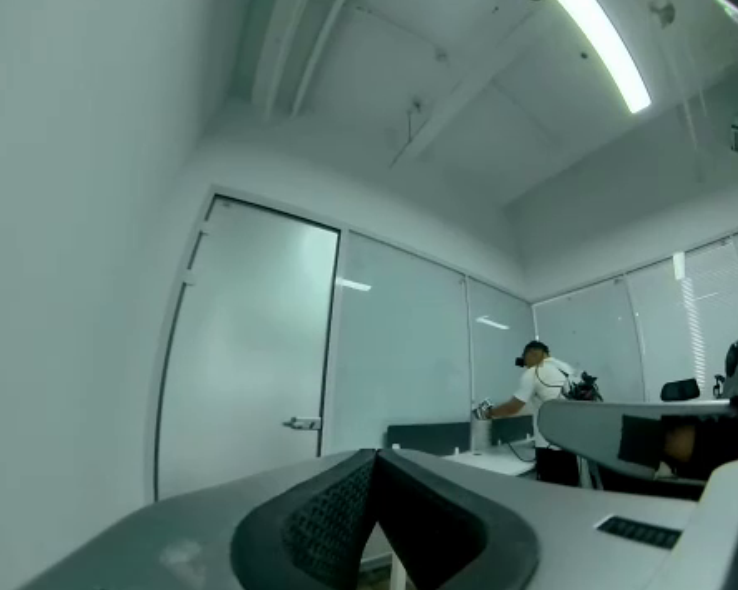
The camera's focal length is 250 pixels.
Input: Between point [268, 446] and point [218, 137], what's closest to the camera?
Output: point [268, 446]
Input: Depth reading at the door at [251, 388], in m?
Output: 1.20 m
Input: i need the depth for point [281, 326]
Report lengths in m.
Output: 1.38 m
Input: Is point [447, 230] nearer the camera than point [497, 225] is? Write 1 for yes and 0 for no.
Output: 1
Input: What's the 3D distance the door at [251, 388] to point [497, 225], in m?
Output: 3.10 m
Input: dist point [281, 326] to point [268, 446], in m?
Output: 0.67 m
